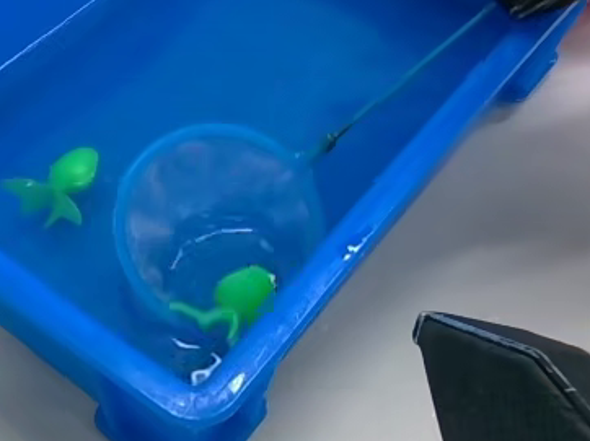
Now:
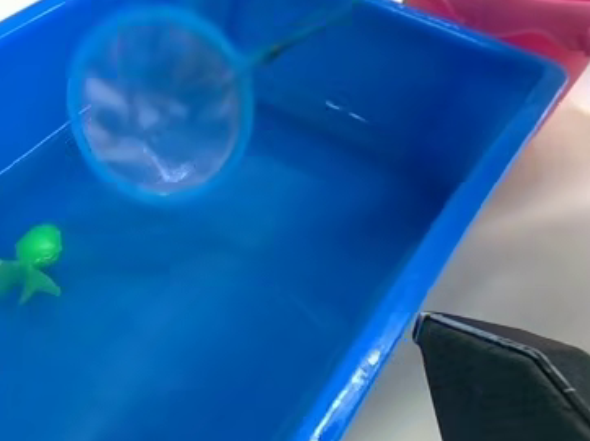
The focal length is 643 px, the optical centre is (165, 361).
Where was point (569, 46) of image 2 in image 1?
out of view
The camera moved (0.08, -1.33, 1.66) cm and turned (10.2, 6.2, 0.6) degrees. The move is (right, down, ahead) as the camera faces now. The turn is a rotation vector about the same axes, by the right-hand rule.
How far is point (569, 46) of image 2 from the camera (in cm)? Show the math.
Match in image 1: out of view, so can't triangulate
Estimated depth ≈ 27.8 cm
